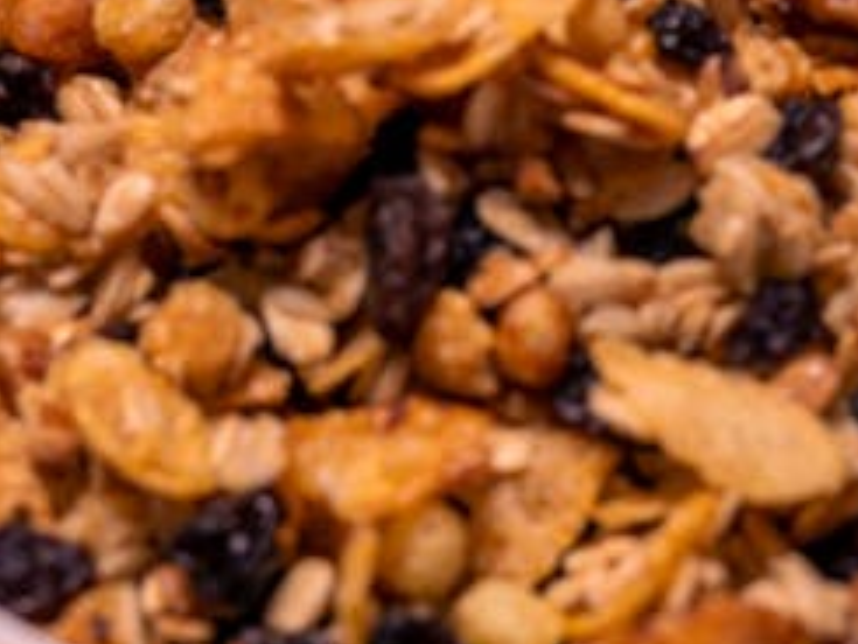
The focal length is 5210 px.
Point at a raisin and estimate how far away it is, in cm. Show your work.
Location: (404, 253)
Opposite edges: (397, 344), (414, 173)
Size in pixels = √((414 − 397)² + (344 − 173)²) = 172 px
True size ≈ 1.4 cm
Depth = focal length × true size ÷ size in pixels = 5210 × 1.4 ÷ 172 = 42.4 cm
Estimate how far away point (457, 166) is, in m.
0.430
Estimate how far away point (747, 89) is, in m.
0.441
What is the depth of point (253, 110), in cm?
42.0
